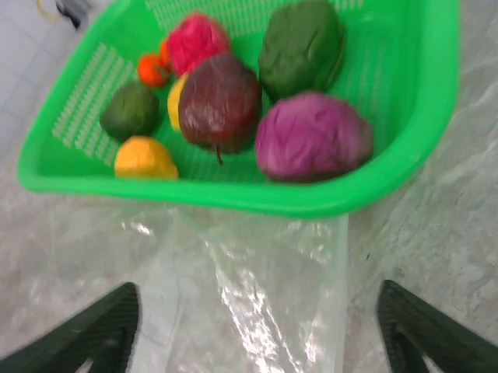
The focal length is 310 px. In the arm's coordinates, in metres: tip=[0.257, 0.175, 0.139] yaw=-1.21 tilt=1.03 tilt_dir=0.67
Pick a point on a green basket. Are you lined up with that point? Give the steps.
Green basket: pixel (56, 161)
Spot straight below the gripper: (348, 326)
Error right in the image ≈ -0.253 m
Error up in the image ≈ 0.156 m
Image right, in the arm's axes = (cos(yaw), sin(yaw)) = (cos(-1.21), sin(-1.21)) = (0.353, -0.936)
Image up, in the arm's axes = (-sin(yaw), cos(yaw)) = (0.936, 0.353)
Move = error right × image right + error up × image up = -0.253 × (0.353, -0.936) + 0.156 × (0.936, 0.353) = (0.057, 0.292) m
Goal = tip + move = (0.257, 0.175) + (0.057, 0.292) = (0.314, 0.467) m
Distance to move = √(0.057² + 0.292²) = 0.298 m
Lined up (within 0.02 m)? 0.298 ≥ 0.02, so no
